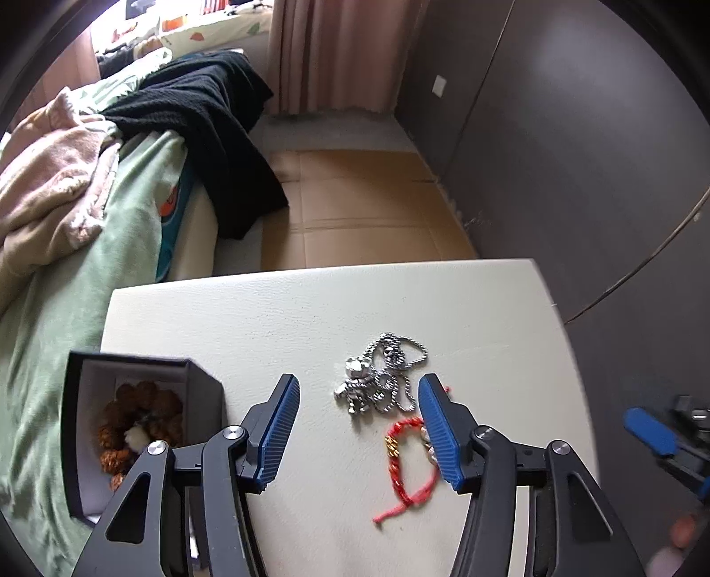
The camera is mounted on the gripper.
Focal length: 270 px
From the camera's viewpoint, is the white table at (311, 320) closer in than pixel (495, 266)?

Yes.

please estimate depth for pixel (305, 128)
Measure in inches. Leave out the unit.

43.7

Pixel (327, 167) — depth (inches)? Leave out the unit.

38.3

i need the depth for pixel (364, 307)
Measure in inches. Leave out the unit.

8.3

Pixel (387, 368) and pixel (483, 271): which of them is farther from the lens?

pixel (483, 271)

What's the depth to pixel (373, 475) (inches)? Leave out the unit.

6.1

